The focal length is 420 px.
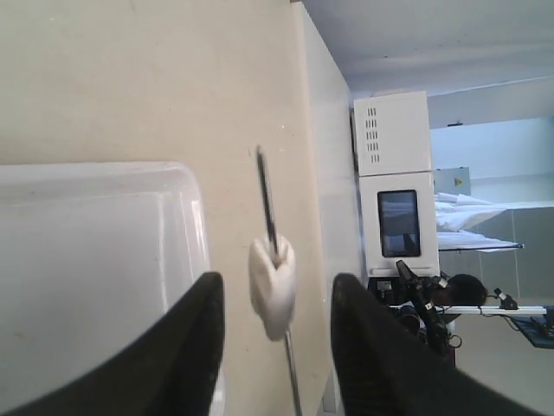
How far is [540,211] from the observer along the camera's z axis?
4.706 m

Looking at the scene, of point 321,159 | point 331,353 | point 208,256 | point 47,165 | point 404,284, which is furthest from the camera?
point 404,284

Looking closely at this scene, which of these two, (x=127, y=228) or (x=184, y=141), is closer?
(x=127, y=228)

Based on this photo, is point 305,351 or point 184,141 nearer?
point 184,141

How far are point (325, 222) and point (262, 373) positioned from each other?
43.8 centimetres

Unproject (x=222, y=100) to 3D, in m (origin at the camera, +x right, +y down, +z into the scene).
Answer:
(-0.051, -0.082, 0.397)

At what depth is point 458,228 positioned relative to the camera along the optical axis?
343.8 centimetres

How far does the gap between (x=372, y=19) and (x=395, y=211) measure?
1.967ft

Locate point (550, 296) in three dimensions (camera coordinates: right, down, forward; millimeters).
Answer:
(2983, 1184, 4685)

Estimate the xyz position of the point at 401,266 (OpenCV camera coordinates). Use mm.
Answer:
(398, 249, 1359)

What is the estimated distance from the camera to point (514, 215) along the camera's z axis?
187.43 inches

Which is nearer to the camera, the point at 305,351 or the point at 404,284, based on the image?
the point at 305,351

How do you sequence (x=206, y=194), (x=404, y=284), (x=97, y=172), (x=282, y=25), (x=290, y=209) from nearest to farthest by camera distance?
(x=97, y=172) < (x=206, y=194) < (x=290, y=209) < (x=282, y=25) < (x=404, y=284)

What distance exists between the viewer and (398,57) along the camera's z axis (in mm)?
1539

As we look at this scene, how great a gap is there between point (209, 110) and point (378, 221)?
1.138 m

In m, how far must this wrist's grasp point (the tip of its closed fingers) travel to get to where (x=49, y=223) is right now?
0.121

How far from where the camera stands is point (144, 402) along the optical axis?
0.198ft

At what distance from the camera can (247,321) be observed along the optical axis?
401 mm

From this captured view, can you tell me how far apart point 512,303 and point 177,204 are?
154.1cm

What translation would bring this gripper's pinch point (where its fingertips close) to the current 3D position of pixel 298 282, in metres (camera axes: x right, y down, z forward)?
(0.029, 0.101, 0.478)

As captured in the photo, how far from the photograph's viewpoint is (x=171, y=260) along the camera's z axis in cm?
27.6

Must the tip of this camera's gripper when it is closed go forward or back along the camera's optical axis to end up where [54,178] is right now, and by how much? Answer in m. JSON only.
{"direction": "forward", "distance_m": 0.063}

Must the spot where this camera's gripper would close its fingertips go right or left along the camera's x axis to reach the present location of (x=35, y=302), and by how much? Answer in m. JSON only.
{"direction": "left", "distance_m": 0.100}

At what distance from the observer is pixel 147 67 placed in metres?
0.281

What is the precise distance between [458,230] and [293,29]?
3136mm

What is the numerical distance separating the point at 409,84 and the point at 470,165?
3.266 m

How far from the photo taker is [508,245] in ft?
10.884
